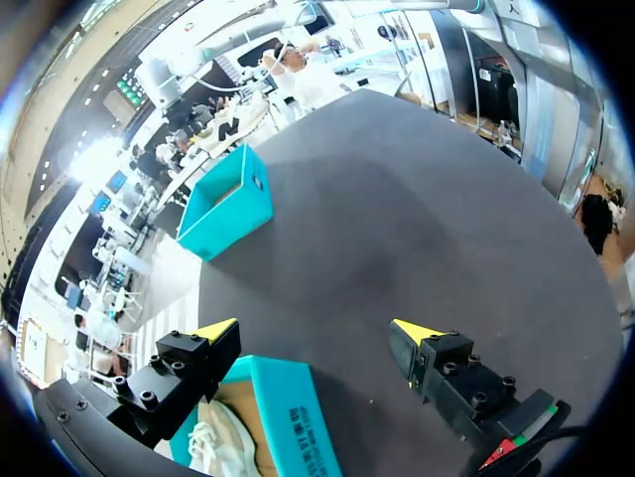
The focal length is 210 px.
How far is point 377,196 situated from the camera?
46.3 centimetres

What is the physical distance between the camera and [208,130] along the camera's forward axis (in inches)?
22.79

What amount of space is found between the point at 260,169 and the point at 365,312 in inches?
24.10

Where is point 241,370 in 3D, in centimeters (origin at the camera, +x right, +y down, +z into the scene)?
(-11.5, 19.7, 27.0)

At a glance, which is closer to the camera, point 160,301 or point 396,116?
point 396,116

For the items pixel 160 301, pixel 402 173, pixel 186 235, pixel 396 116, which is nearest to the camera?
pixel 402 173

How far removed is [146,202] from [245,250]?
6.104 metres

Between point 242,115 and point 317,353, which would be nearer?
point 317,353

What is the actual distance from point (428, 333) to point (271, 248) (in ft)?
1.589

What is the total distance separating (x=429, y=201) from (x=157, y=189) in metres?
6.434

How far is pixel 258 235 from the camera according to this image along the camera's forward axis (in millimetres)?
591

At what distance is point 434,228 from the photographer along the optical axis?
0.356m

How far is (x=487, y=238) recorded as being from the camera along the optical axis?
28.8 cm

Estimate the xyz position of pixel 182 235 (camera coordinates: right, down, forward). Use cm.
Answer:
(-43.8, -2.7, 58.9)

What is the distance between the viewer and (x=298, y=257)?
1.560 ft

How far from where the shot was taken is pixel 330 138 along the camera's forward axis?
2.319 ft

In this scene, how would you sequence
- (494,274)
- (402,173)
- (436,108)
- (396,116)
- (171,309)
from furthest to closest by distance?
(171,309)
(436,108)
(396,116)
(402,173)
(494,274)

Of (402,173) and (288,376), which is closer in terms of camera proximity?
(288,376)

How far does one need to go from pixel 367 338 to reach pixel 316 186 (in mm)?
428

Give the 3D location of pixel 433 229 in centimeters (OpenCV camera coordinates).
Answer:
(22.5, -2.7, 35.7)

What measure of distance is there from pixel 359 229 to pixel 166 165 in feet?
19.273

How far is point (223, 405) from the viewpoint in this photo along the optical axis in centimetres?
30.9

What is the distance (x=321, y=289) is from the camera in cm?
40.4
